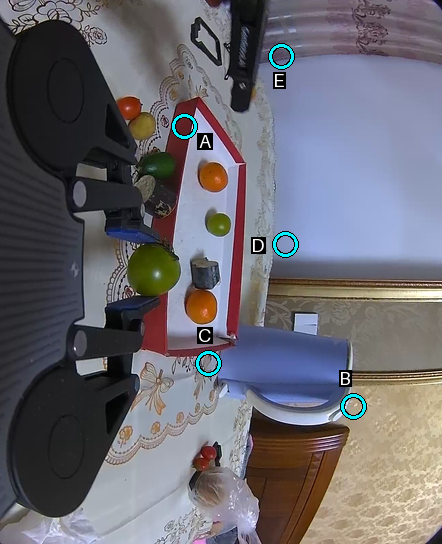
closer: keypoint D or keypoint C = keypoint C
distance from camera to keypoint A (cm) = 27
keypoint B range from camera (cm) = 84
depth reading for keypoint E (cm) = 102
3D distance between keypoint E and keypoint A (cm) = 133
